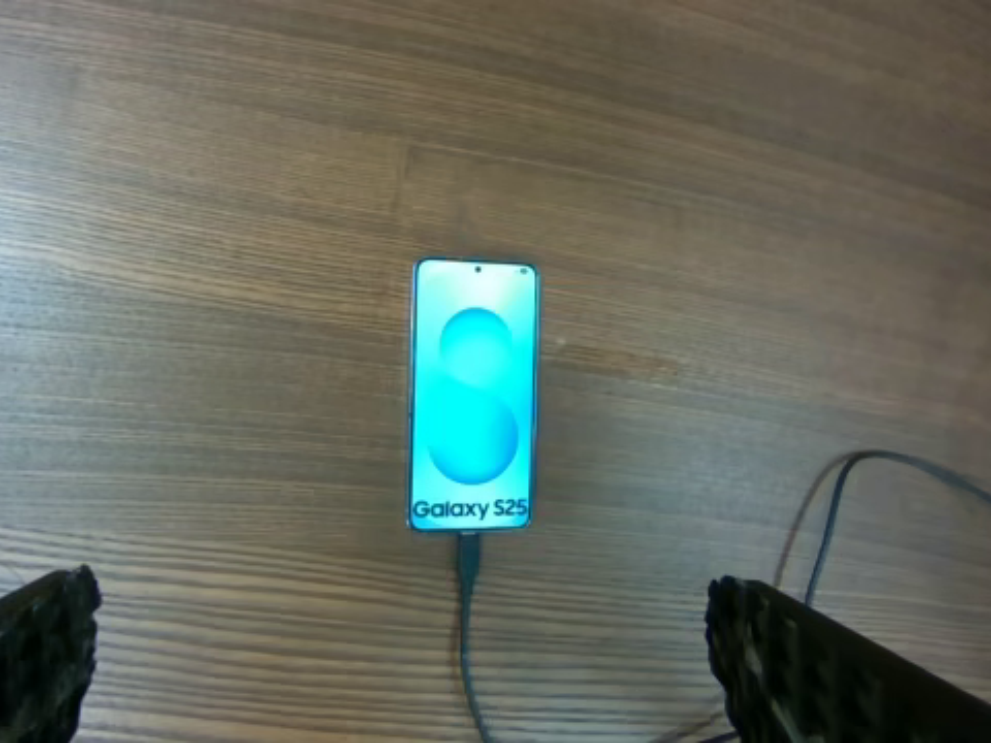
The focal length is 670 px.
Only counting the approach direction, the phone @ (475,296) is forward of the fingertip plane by 26.8 cm.
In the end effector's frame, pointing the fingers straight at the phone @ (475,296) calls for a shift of 3.3 cm right and 4.8 cm down.
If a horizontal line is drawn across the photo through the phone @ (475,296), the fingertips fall below it.
